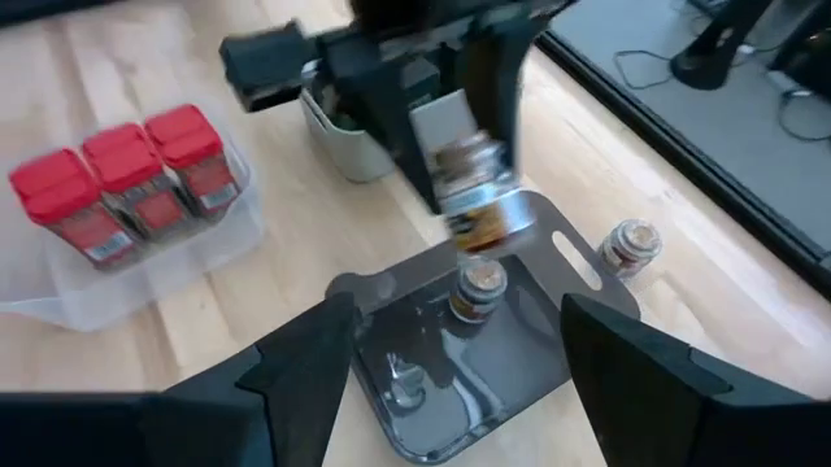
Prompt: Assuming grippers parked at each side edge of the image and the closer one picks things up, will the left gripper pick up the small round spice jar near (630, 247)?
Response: no

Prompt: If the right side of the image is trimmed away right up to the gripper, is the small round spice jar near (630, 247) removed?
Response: yes

